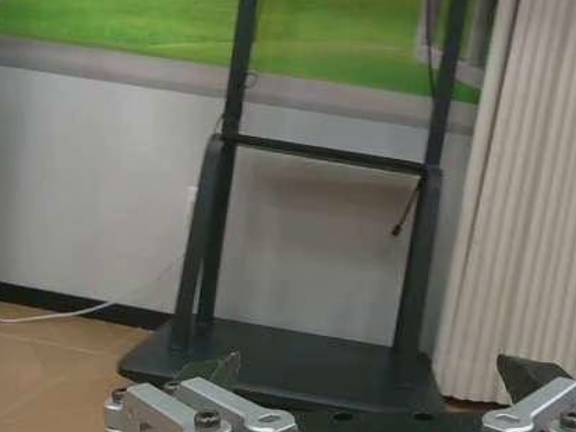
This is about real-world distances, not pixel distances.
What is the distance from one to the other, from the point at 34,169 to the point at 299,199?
0.78 meters

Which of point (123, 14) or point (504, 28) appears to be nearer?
point (504, 28)

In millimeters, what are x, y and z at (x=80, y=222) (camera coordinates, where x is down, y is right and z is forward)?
(21, -601, 1660)

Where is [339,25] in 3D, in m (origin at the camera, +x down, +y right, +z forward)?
(-0.512, 0.141, 1.489)

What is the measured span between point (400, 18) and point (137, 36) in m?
0.73

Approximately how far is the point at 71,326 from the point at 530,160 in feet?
4.27

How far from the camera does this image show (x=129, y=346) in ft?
4.88

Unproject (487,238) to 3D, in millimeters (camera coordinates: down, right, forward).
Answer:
(57, 491, 1307)

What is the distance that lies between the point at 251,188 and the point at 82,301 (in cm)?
60.7

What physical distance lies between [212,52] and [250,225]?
0.49 m

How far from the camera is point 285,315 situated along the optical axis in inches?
61.80

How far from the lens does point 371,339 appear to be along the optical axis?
5.015ft

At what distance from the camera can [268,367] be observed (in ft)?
4.08

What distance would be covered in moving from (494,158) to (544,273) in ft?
1.02

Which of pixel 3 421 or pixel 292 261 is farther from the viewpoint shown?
pixel 292 261

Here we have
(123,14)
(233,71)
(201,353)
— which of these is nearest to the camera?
(201,353)

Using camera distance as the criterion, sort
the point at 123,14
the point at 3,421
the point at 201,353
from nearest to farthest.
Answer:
the point at 3,421
the point at 201,353
the point at 123,14

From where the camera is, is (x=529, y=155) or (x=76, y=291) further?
(x=76, y=291)

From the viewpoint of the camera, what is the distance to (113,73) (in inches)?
63.41

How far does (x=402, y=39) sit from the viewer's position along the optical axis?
4.797 ft

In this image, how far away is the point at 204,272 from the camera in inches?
57.17

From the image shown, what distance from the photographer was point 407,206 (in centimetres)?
138.3

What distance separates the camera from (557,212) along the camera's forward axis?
4.185 feet
